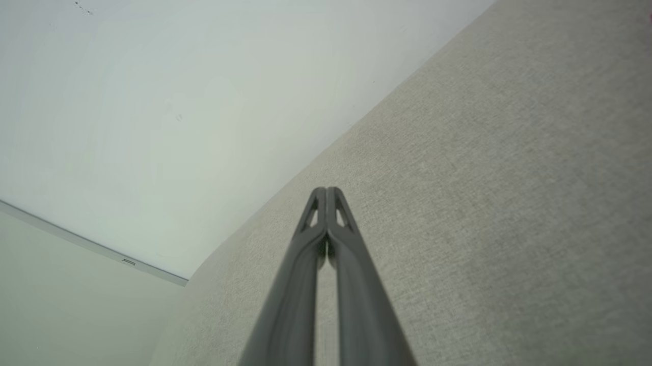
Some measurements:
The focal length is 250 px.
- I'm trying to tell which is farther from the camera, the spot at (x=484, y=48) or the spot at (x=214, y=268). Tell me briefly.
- My answer is the spot at (x=214, y=268).
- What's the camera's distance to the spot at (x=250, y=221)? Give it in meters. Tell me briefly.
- Around 0.544 m.
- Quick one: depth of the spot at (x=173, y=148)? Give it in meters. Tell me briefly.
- About 0.643 m.
